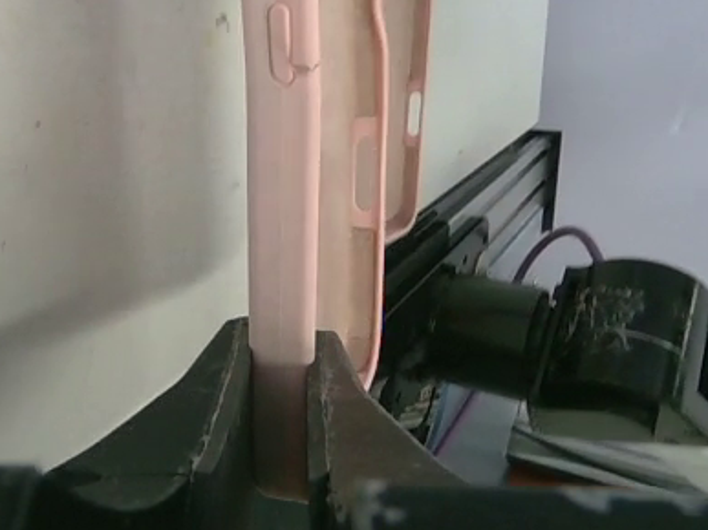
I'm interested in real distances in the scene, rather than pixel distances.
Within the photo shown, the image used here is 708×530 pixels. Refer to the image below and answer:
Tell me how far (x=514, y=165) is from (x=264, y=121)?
45.7 cm

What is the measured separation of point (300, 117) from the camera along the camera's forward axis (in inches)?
4.41

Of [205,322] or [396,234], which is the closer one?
[205,322]

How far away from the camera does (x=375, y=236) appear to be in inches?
7.00

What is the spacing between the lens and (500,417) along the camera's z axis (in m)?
0.660

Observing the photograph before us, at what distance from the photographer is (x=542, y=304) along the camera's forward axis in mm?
371

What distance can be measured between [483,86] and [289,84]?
355 millimetres

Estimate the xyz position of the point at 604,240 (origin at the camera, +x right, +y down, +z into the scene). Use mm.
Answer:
(229, -23, 674)

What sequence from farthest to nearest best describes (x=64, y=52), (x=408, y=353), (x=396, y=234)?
(x=408, y=353) → (x=396, y=234) → (x=64, y=52)

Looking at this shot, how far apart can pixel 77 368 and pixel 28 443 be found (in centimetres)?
2.1

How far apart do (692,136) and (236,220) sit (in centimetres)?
50.3

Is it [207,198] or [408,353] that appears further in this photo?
[408,353]

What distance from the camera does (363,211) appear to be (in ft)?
0.578

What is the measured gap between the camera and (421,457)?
0.275 ft

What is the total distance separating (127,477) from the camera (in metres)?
0.073

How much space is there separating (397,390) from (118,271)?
0.204 metres

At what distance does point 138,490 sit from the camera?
2.64 inches

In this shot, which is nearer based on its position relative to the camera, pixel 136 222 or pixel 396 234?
pixel 136 222

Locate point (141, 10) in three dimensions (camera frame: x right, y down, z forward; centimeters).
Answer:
(-5.3, -6.4, 17.7)

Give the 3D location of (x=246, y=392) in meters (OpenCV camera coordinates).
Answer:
(-0.017, 0.020, 0.114)

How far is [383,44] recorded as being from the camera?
0.171m

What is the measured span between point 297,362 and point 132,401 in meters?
0.099

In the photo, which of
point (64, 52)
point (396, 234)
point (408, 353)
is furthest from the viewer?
point (408, 353)
